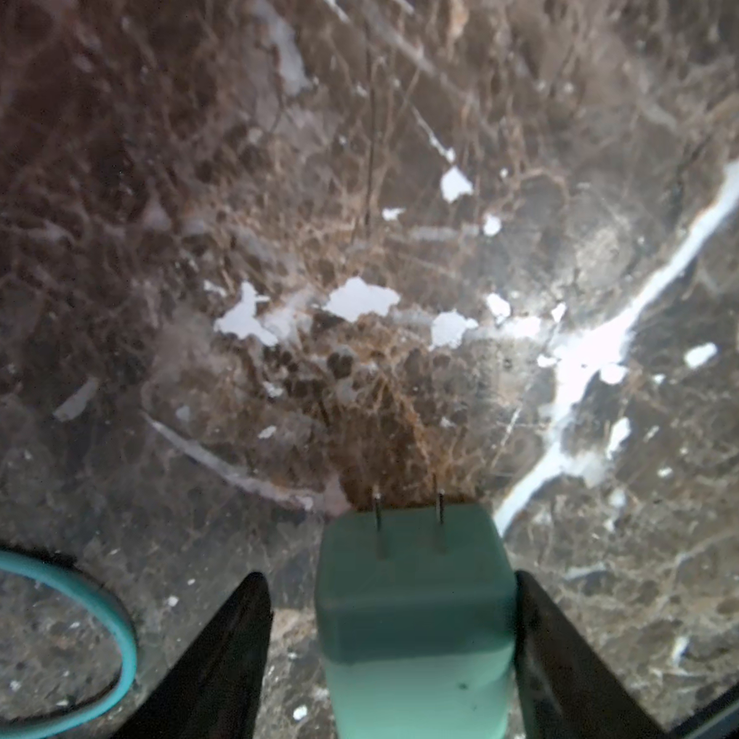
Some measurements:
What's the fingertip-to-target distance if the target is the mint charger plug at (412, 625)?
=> 14 mm
